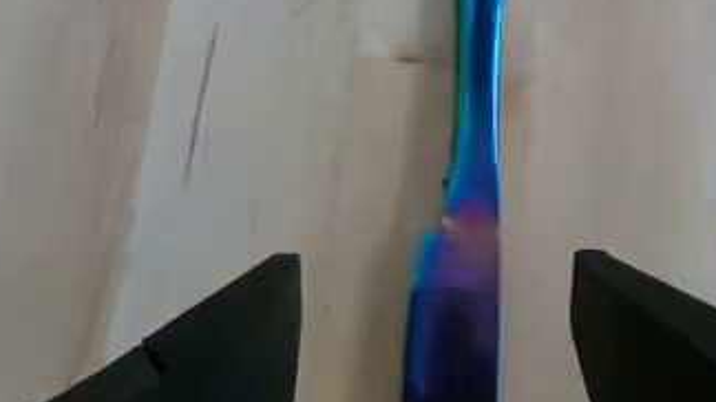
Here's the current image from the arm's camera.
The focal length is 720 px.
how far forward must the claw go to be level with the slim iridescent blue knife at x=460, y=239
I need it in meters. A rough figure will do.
approximately 0.05 meters

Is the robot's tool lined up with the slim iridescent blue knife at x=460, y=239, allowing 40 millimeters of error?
yes

